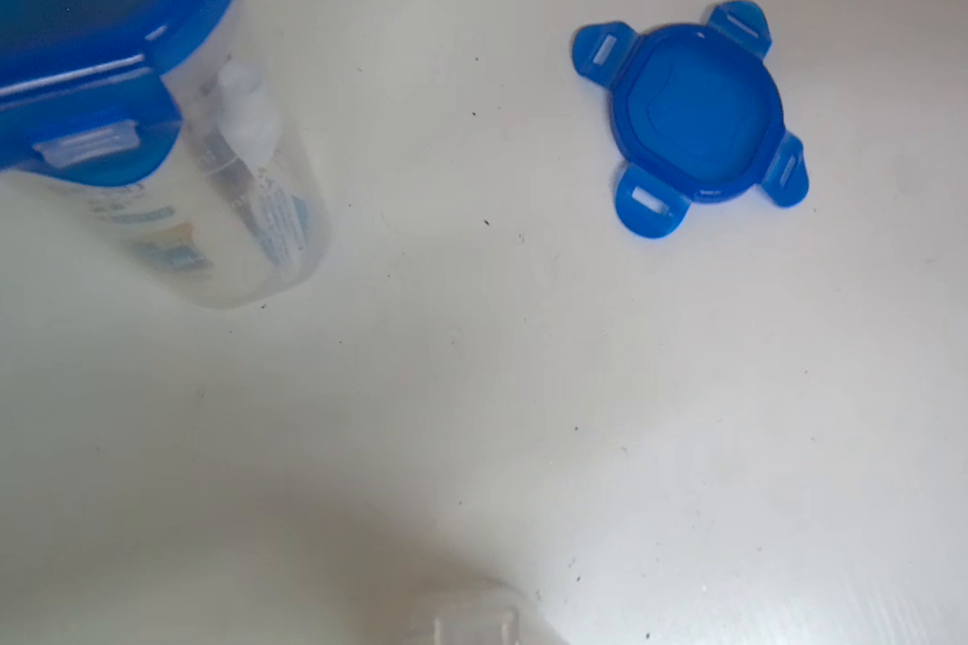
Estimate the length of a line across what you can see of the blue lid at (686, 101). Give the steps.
True span ≈ 8.6 cm
Edge pixels: (668, 25), (711, 202)
Span in pixels = √((711 - 668)² + (202 - 25)²) = 182 px
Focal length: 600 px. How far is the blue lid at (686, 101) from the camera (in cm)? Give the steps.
Depth = focal length · true span / span in pixels = 600 · 8.6 / 182 = 28.4 cm
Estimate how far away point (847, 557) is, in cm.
26.7
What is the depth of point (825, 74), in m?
0.312
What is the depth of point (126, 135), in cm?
11.3
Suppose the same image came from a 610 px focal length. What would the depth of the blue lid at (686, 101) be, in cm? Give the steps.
Depth = focal length · true span / span in pixels = 610 · 8.6 / 182 = 28.8 cm
